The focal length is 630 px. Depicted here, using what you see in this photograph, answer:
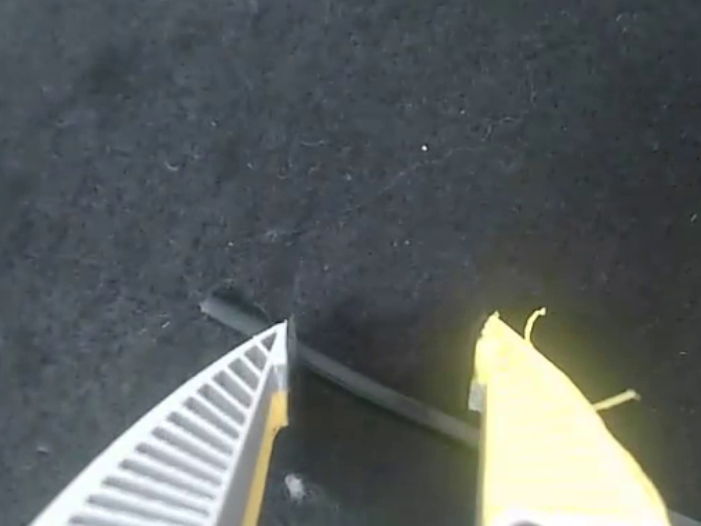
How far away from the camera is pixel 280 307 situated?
5.18 inches

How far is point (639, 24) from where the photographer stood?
0.135 meters

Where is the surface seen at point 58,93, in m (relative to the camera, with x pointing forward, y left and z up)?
(0.128, 0.059, 0.034)

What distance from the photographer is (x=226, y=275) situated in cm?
13.1

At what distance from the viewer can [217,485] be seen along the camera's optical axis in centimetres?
8.3

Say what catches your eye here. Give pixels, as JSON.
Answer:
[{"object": "black cable", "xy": [391, 402]}]

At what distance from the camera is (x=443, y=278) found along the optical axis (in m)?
0.134

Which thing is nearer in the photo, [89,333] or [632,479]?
[632,479]

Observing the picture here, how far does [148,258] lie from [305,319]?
1.36 inches

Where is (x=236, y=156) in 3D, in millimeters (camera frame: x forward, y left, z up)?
(130, 24, 22)

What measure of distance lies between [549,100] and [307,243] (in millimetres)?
60

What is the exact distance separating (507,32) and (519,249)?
0.151 feet

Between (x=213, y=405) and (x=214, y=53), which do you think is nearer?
(x=213, y=405)

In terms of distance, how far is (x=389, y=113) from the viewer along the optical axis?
13.2cm

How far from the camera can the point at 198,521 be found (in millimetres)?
77

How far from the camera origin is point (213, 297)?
13.1cm

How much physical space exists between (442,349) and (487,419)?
0.038 metres
